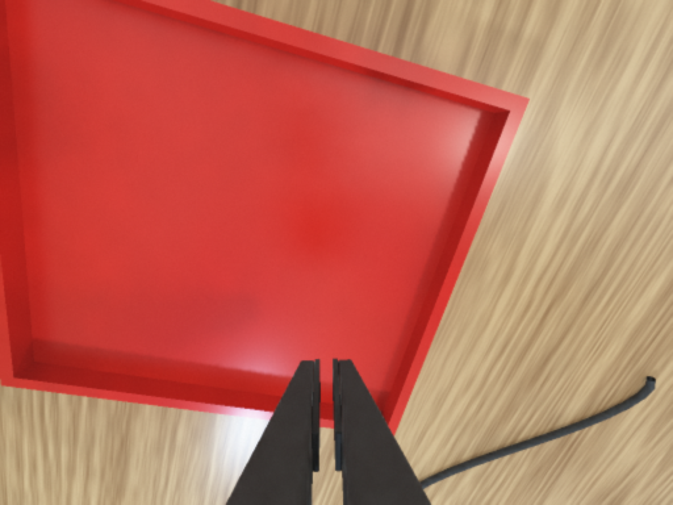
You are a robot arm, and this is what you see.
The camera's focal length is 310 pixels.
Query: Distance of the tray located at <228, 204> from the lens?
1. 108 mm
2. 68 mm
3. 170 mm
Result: 3
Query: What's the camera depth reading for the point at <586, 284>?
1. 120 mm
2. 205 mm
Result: 2
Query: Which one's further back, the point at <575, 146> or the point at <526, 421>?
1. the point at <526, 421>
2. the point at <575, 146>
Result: 1
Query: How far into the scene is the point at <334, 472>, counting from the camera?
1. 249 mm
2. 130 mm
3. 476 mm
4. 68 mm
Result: 1
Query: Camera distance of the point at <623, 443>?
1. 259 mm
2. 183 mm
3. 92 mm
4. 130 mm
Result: 1
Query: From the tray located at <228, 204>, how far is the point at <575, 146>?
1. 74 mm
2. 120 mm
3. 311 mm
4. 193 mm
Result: 4
